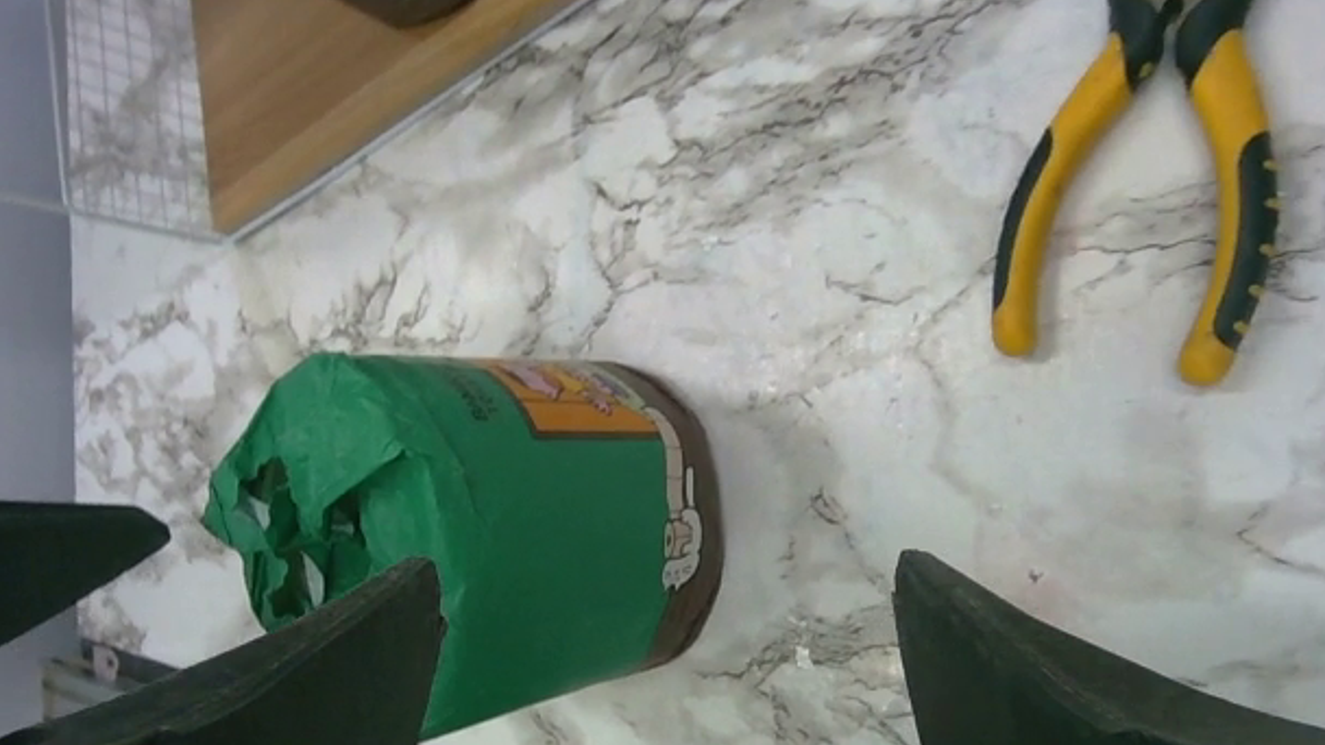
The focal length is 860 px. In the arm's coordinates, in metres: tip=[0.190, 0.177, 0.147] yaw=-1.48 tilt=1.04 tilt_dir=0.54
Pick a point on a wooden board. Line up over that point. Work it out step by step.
Wooden board: at (304, 77)
Where the gripper would land: (943, 535)
Offset right in the picture ≈ -0.313 m
Offset up in the picture ≈ 0.221 m
Picture right, in the arm's axes = (cos(yaw), sin(yaw)) = (cos(-1.48), sin(-1.48)) = (0.091, -0.996)
Picture up, in the arm's axes = (-sin(yaw), cos(yaw)) = (0.996, 0.091)
Move = offset right * picture right + offset up * picture up = -0.313 * (0.091, -0.996) + 0.221 * (0.996, 0.091) = (0.192, 0.332) m
Target = tip + move = (0.190, 0.177) + (0.192, 0.332) = (0.382, 0.509) m
Distance to move = sqrt(0.192^2 + 0.332^2) = 0.384 m
Lined up before the move (within 0.02 m)? 0.384 >= 0.02, so no
